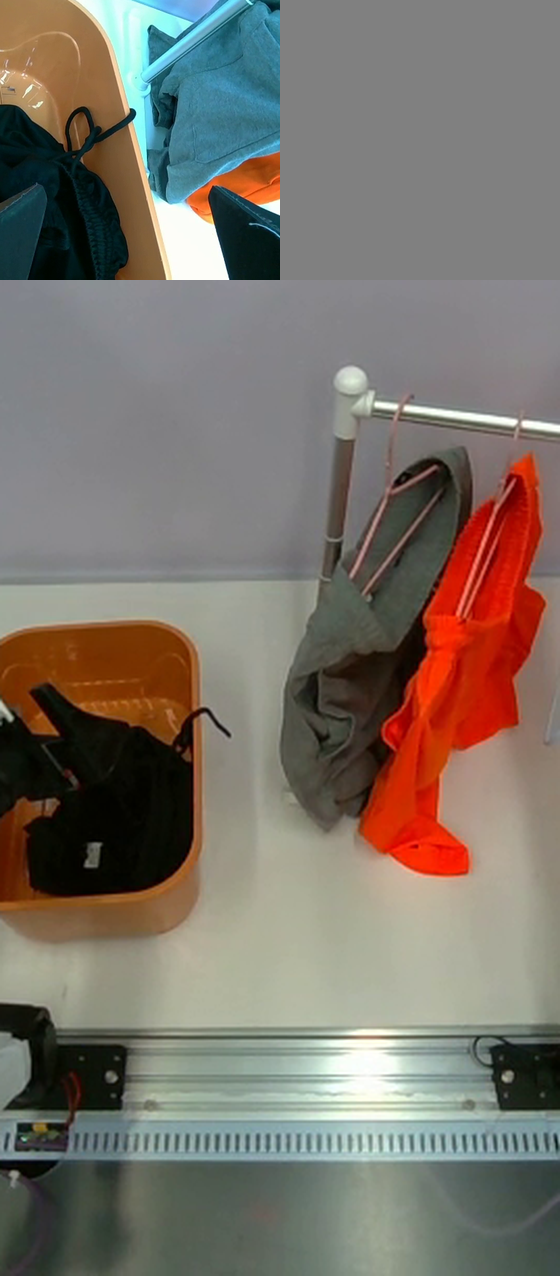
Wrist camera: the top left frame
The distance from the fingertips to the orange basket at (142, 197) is 14.0 centimetres.
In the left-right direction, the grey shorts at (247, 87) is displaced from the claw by 13.9 centimetres right.
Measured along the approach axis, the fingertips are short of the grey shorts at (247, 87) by 19.9 centimetres.
